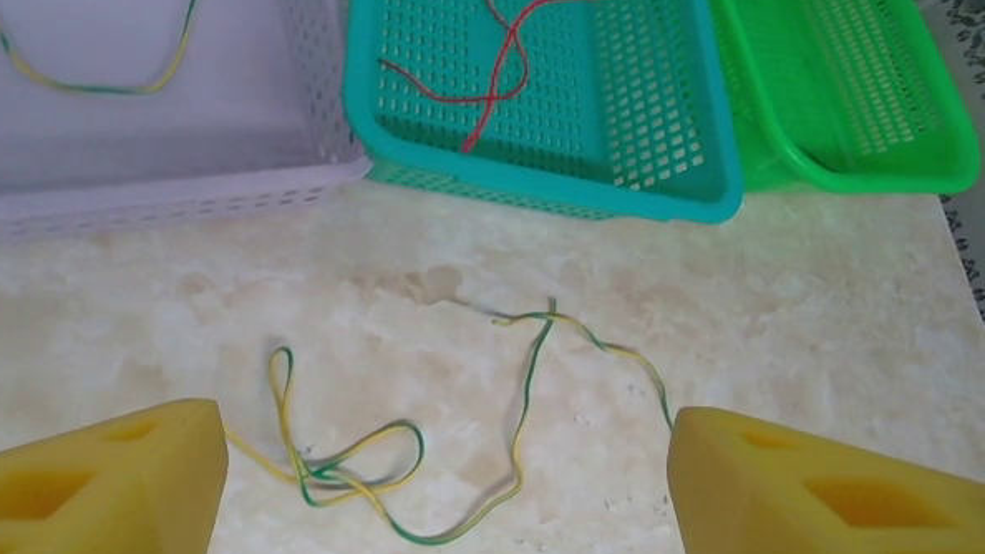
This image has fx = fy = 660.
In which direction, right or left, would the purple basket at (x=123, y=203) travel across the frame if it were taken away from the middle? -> left
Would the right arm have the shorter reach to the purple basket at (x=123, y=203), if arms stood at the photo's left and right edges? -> no
